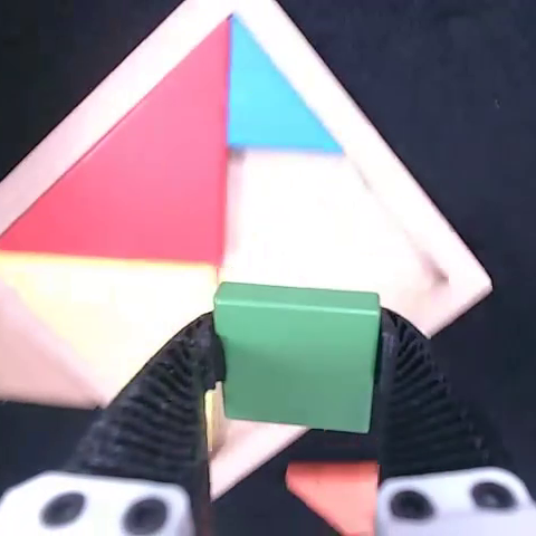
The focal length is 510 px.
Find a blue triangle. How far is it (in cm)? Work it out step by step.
Pixel: (268, 106)
Edge pixels: (228, 131), (289, 82)
Size in pixels = √((289 - 228)² + (131 - 82)²) = 78 px
Actual size ≈ 2.3 cm
Distance = focal length · actual size / size in pixels = 510 · 2.3 / 78 = 15.0 cm
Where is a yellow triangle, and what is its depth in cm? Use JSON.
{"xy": [95, 313], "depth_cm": 16.3}
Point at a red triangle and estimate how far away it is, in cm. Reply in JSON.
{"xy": [151, 179], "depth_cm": 15.4}
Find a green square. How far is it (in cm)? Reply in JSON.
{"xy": [296, 363], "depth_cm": 12.3}
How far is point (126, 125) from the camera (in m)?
0.149
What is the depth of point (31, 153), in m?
0.150
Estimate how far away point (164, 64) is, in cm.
14.6
